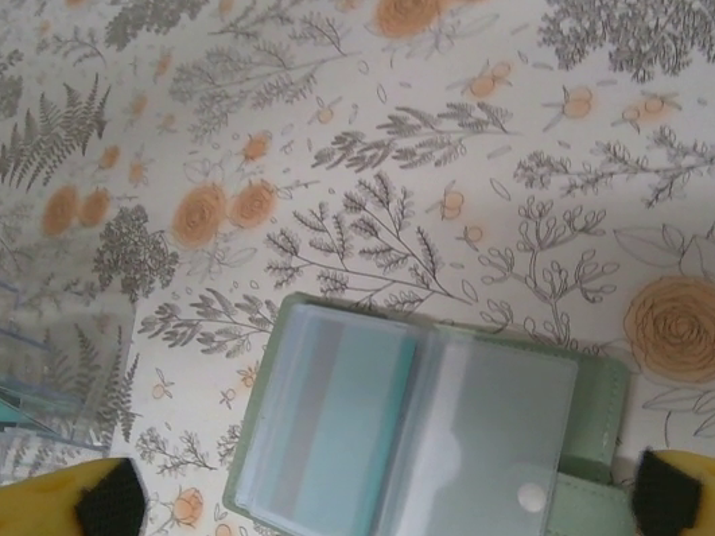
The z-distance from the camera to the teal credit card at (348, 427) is 21.9 cm.
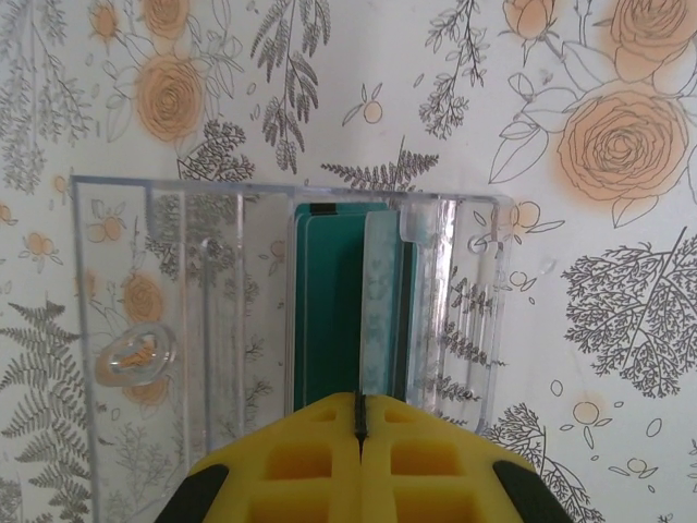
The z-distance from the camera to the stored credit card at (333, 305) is 11.5 cm.
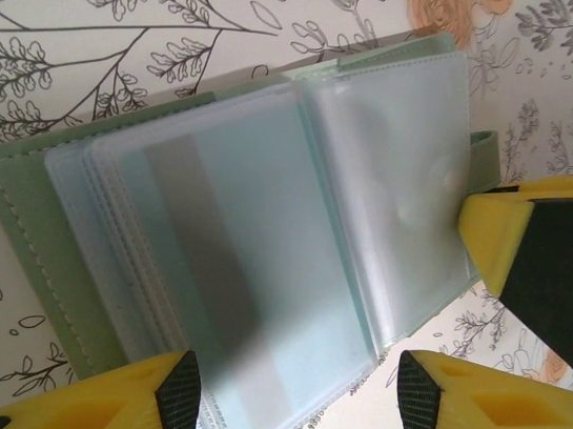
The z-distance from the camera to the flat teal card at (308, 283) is 11.7 cm.
